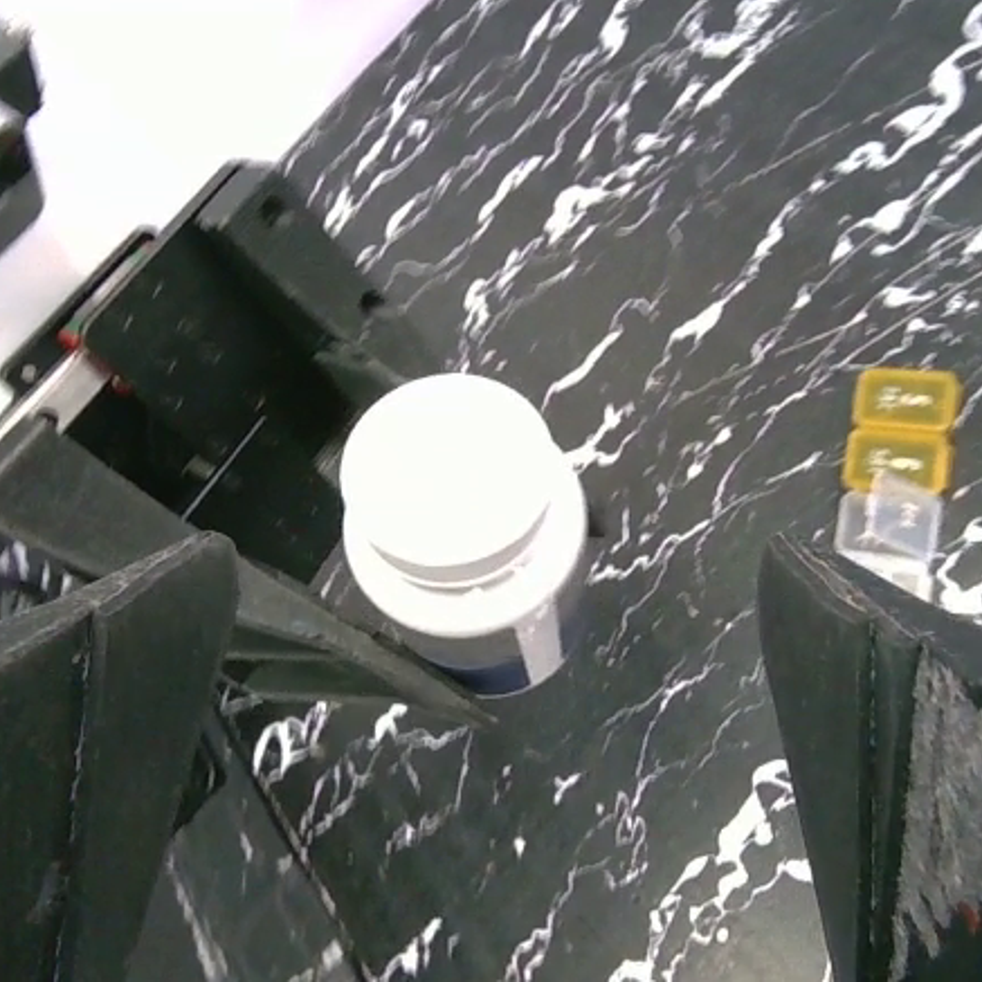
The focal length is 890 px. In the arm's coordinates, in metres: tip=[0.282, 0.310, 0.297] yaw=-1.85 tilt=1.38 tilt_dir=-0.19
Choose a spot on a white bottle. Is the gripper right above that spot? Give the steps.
White bottle: pixel (464, 520)
Where the gripper would land: (519, 567)
Offset right in the image: about -0.008 m
Offset up in the image: about 0.008 m
Image right, in the arm's axes = (cos(yaw), sin(yaw)) = (cos(-1.85), sin(-1.85)) = (-0.276, -0.961)
Image up, in the arm's axes = (-sin(yaw), cos(yaw)) = (0.961, -0.276)
Move = offset right * image right + offset up * image up = -0.008 * (-0.276, -0.961) + 0.008 * (0.961, -0.276) = (0.010, 0.005) m
New position = tip + move = (0.282, 0.310) + (0.010, 0.005) = (0.292, 0.315) m
Length of the move = sqrt(0.010^2 + 0.005^2) = 0.011 m
Lined up (within 0.02 m)? 0.011 < 0.02, so yes
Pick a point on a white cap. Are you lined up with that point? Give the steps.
White cap: pixel (448, 464)
Where the gripper would land: (519, 567)
Offset right in the image: about -0.010 m
Offset up in the image: about 0.019 m
Image right, in the arm's axes = (cos(yaw), sin(yaw)) = (cos(-1.85), sin(-1.85)) = (-0.276, -0.961)
Image up, in the arm's axes = (-sin(yaw), cos(yaw)) = (0.961, -0.276)
Move = offset right * image right + offset up * image up = -0.010 * (-0.276, -0.961) + 0.019 * (0.961, -0.276) = (0.021, 0.004) m
New position = tip + move = (0.282, 0.310) + (0.021, 0.004) = (0.303, 0.314) m
Length of the move = sqrt(0.021^2 + 0.004^2) = 0.021 m
Lined up (within 0.02 m)? 0.021 >= 0.02, so no
